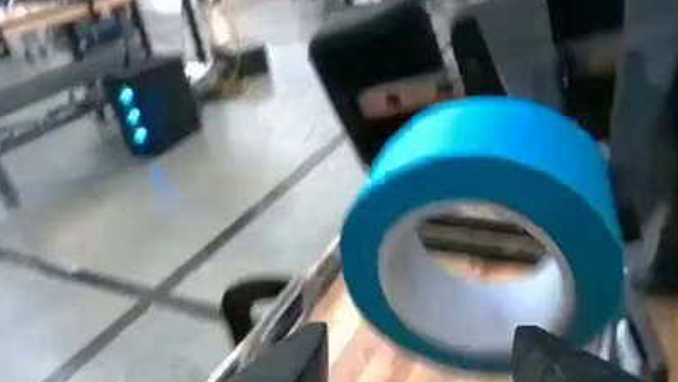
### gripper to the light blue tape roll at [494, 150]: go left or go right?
Right.

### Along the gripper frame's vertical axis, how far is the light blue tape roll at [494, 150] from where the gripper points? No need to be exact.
Up: 4 centimeters.

